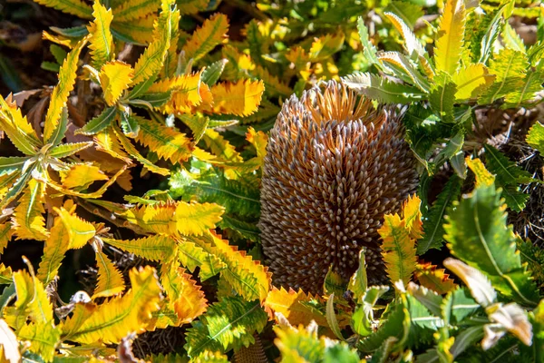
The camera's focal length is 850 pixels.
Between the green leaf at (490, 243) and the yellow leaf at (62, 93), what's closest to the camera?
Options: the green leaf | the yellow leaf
the green leaf

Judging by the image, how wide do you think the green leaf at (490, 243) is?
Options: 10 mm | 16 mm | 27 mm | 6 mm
27 mm

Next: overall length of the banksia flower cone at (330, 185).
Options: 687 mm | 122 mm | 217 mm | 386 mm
122 mm

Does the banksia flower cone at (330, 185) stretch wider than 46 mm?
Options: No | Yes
Yes

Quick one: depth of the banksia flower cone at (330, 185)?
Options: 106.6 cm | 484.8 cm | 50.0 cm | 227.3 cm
50.0 cm

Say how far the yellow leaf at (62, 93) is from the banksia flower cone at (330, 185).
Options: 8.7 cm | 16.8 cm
16.8 cm

